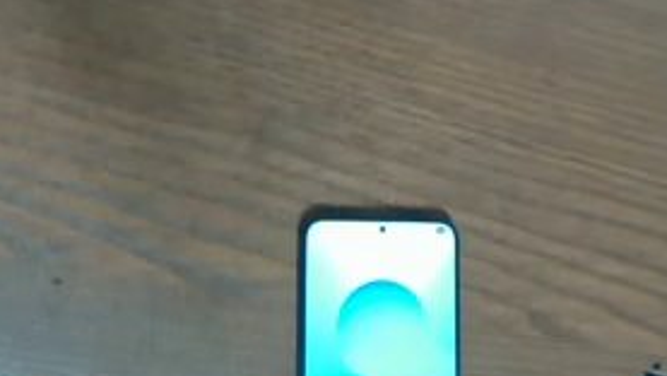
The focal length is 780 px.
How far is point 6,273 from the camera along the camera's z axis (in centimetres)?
31.4

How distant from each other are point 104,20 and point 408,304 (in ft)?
0.61

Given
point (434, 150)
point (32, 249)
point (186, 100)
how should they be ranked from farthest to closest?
point (434, 150)
point (186, 100)
point (32, 249)

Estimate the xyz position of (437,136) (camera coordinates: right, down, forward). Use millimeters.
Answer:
(49, -25, 382)

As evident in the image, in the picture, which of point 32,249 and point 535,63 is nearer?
point 32,249

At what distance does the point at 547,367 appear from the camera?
391mm

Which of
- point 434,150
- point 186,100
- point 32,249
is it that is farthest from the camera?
point 434,150

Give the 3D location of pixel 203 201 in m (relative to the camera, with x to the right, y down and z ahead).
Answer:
(-0.058, 0.006, 0.343)

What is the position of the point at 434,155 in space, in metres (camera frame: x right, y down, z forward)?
(0.047, -0.016, 0.381)

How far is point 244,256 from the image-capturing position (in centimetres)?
34.7

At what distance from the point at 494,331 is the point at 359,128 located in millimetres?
116

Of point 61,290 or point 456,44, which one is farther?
point 456,44

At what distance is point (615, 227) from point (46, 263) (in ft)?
0.91

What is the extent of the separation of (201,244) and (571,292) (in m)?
0.19

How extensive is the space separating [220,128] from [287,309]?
86 mm

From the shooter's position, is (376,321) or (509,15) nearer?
(376,321)

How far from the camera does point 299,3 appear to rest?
0.36 m

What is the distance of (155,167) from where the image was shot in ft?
1.11

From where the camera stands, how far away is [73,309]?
0.32 metres

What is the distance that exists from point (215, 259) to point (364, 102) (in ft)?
0.33

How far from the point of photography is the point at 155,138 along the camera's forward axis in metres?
0.34

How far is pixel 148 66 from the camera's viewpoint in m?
0.34

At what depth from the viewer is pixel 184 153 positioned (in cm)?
34.2
